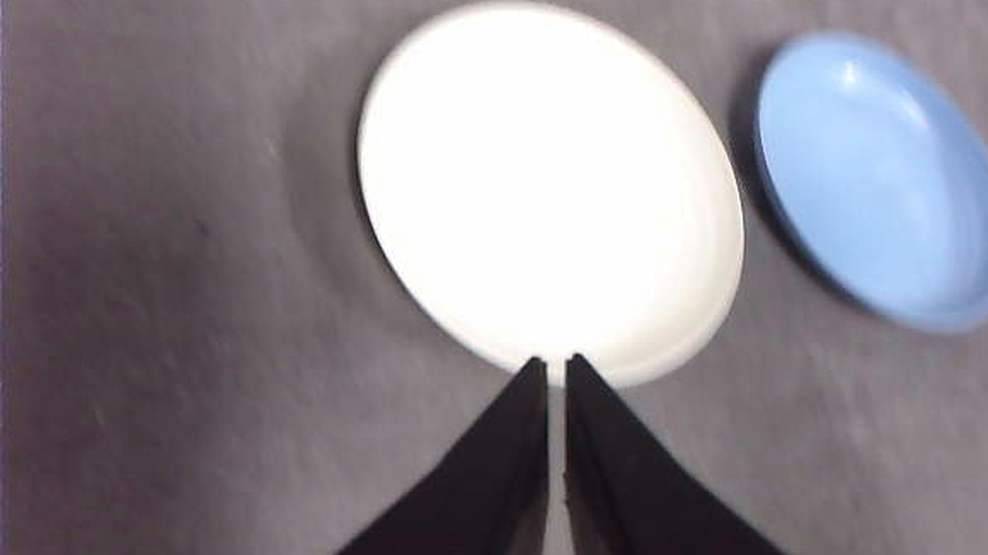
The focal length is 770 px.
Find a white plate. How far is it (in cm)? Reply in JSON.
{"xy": [547, 179], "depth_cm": 39.3}
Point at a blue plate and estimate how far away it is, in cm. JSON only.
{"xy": [879, 176], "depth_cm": 50.4}
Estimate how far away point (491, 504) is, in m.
0.080
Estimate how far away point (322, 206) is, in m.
0.340
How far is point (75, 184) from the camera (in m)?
0.300
